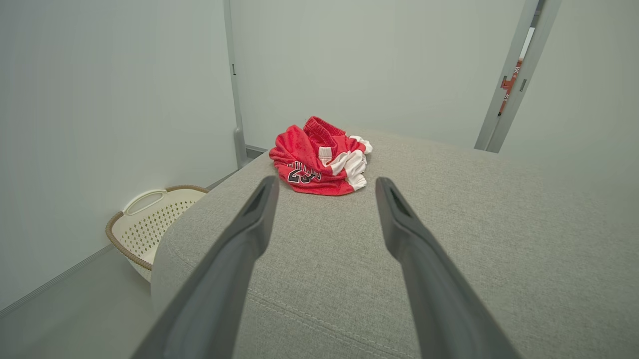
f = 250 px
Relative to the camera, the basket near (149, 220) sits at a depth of 70.0 cm.
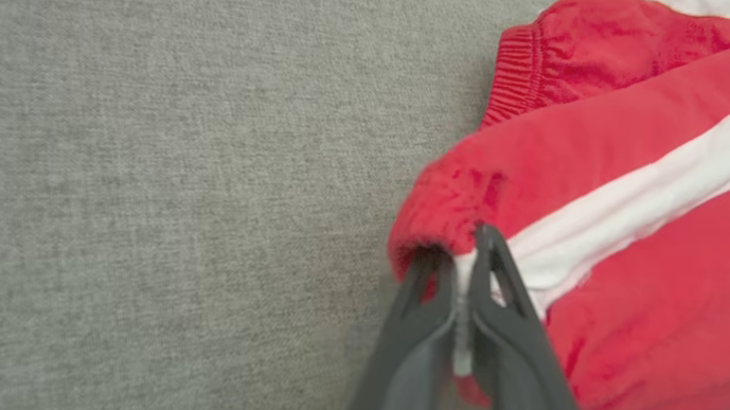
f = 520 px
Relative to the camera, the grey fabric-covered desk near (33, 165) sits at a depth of 13.7 cm.
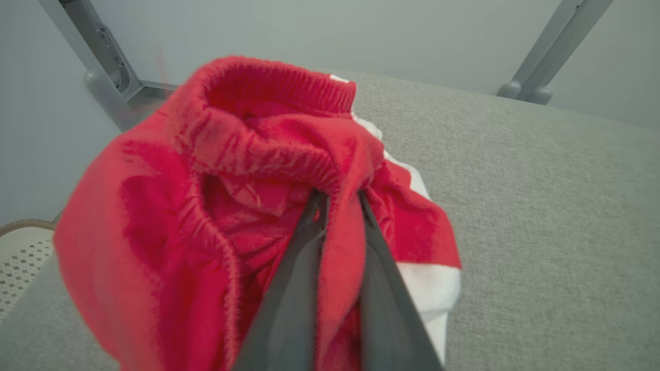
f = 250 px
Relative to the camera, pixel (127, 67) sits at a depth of 71.9 cm.
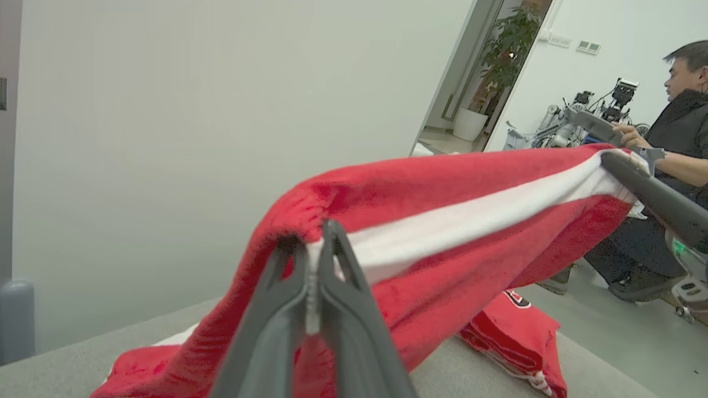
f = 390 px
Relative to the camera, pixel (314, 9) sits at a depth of 63.6 cm.
